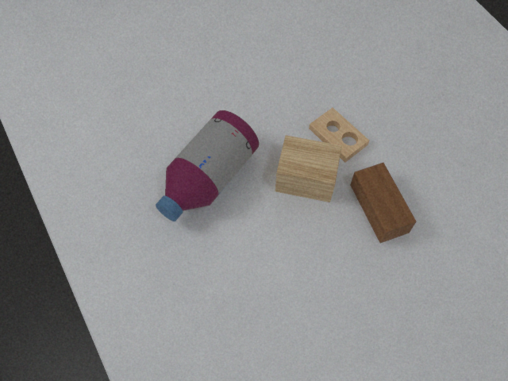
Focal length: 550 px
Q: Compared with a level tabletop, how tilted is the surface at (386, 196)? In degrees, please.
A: 0 degrees.
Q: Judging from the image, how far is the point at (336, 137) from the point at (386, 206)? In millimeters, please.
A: 121 millimetres.
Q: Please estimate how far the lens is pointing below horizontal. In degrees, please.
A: 62 degrees.
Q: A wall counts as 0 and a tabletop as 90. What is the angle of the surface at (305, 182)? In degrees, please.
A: 1 degree.
